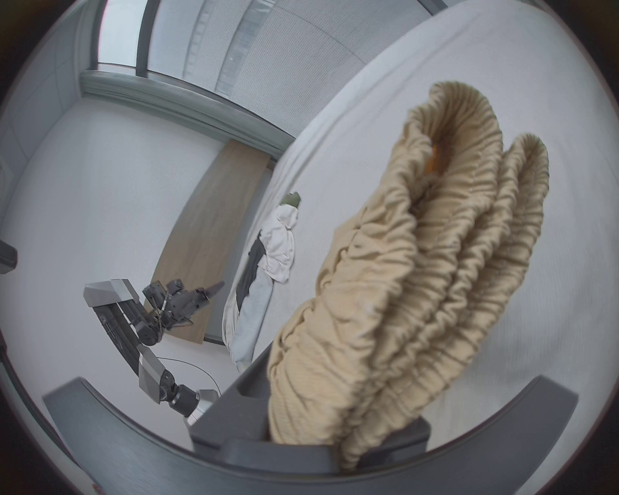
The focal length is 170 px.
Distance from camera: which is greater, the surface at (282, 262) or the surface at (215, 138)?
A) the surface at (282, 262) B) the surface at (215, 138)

B

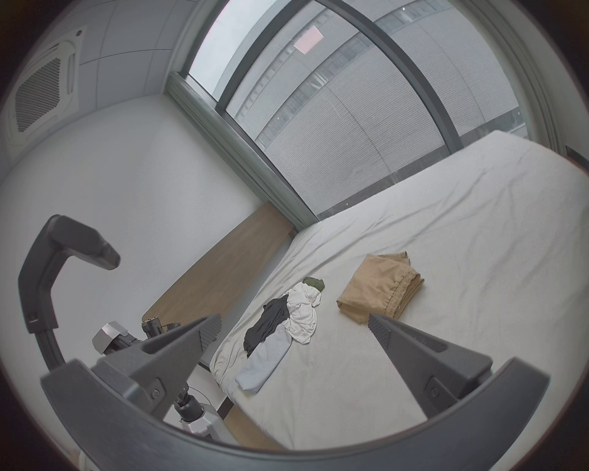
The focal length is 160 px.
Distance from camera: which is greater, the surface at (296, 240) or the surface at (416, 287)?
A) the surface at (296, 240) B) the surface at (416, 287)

A

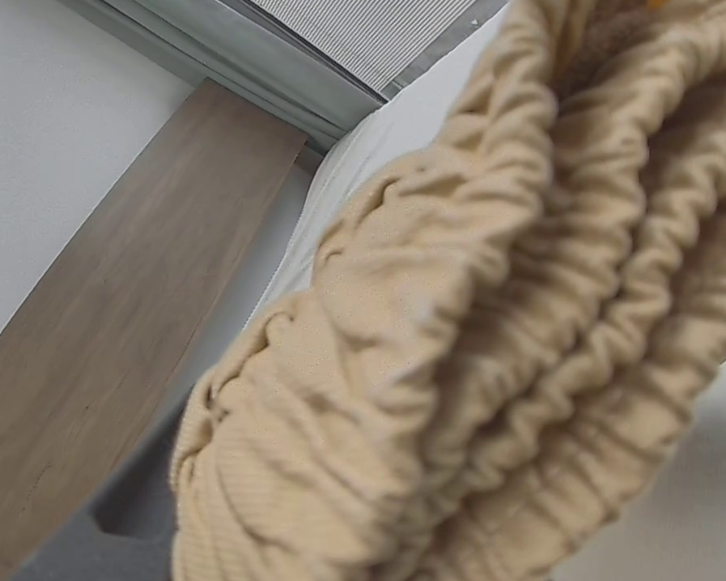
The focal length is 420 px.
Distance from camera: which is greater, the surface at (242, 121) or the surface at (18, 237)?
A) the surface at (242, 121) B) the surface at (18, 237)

A

